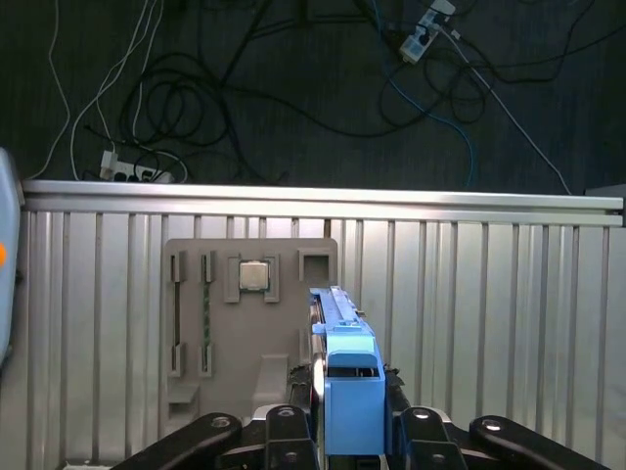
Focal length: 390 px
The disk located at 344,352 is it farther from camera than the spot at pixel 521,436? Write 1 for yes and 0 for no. 1
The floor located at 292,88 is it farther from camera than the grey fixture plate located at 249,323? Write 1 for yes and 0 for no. 1
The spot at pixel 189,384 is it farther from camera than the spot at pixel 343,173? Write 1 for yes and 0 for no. 0
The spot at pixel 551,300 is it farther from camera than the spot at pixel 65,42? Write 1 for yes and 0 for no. 0
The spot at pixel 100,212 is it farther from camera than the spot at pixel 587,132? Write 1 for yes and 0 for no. 0
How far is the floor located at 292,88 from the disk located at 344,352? Around 50.5 inches.
